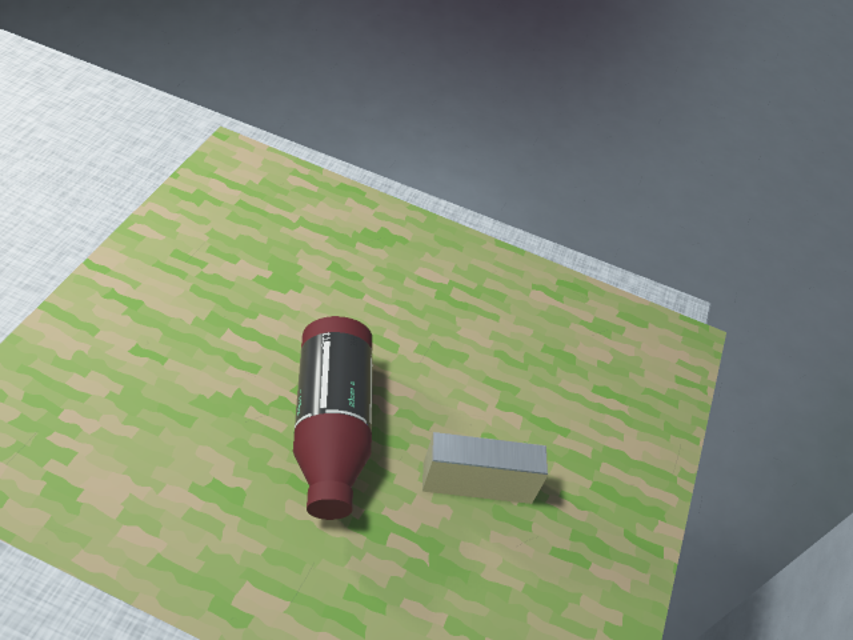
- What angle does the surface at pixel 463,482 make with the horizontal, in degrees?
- About 90 deg
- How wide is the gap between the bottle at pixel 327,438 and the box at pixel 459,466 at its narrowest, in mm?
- About 40 mm
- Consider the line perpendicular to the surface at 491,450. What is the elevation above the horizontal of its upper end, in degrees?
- About 90 deg
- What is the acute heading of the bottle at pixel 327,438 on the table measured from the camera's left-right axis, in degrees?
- About 88 deg
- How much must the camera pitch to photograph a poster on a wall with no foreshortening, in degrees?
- About 50 deg
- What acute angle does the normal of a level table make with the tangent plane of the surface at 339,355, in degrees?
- About 89 deg
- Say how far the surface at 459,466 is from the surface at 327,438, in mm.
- About 91 mm
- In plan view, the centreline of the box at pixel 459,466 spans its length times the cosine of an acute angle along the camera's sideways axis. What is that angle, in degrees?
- About 2 deg
